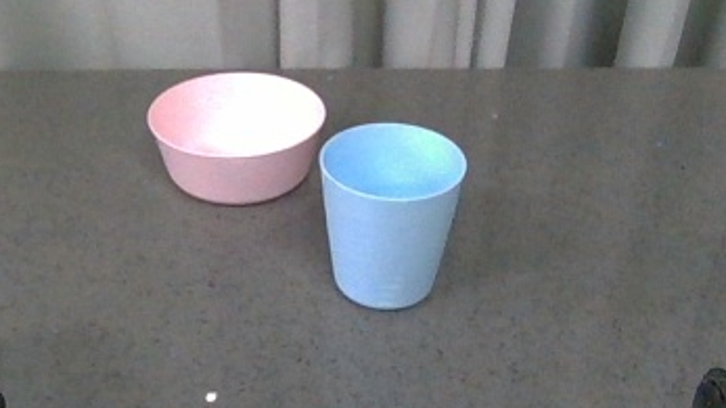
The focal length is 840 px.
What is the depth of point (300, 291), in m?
0.483
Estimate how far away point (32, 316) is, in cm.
46.7
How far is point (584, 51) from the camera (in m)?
0.761
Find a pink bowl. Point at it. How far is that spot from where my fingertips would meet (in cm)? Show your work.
Where the fingertips would meet: at (342, 395), depth ≈ 10.0 cm
Pink bowl: at (237, 134), depth ≈ 62.3 cm
Ahead = object depth − fingertip depth = 62.3 − 10.0 = 52.3 cm
Right of the fingertips ≈ -3.7 cm
Down from the fingertips ≈ -7.8 cm
Straight-line distance = √(ahead² + right² + down²) = √(52.3² + (-3.7)² + (-7.8)²) = 53.0 cm
